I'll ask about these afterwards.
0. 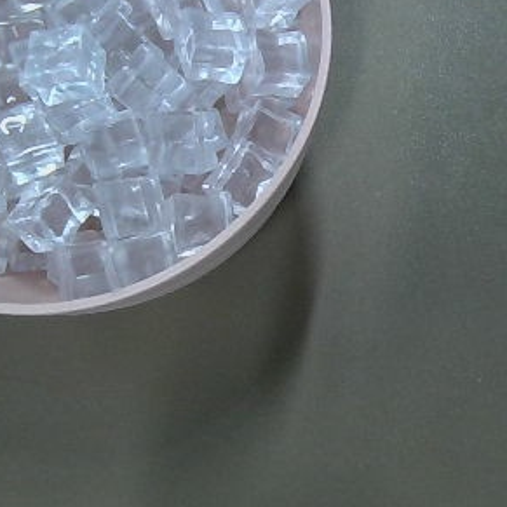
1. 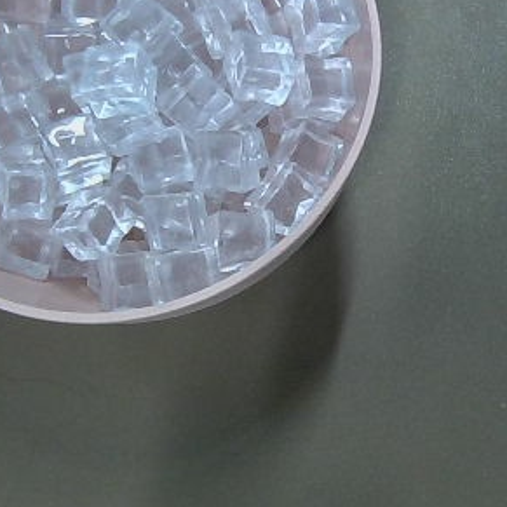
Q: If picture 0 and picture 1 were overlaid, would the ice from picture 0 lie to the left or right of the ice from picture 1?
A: Left.
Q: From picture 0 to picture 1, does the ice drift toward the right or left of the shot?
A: Right.
